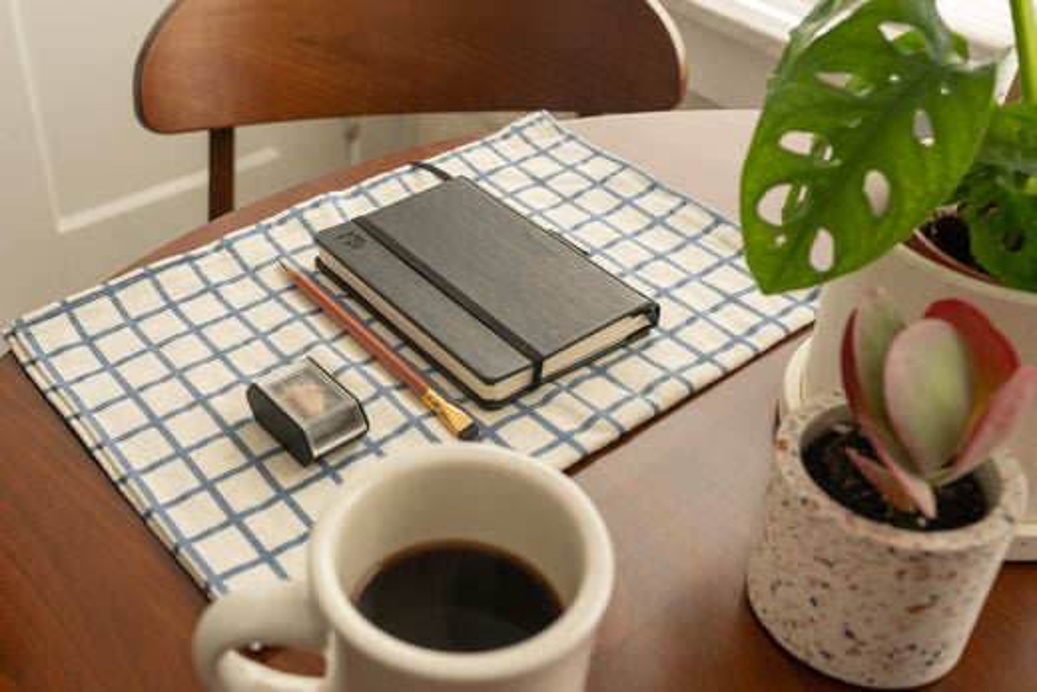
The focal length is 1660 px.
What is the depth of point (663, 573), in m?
0.95
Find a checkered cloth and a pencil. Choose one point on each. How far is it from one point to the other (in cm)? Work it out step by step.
Checkered cloth: at (256, 324), depth ≈ 108.9 cm
Pencil: at (385, 357), depth ≈ 105.4 cm
Offset in the image plane ≈ 9.1 cm
Depth offset = 108.9 − 105.4 = 3.5 cm
Distance = √(offset in the image plane² + depth offset²) = √(9.1² + 3.5²) = 9.7 cm
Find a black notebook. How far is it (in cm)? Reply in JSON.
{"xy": [485, 290], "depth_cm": 108.2}
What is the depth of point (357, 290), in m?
1.11
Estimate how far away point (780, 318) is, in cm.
111.6
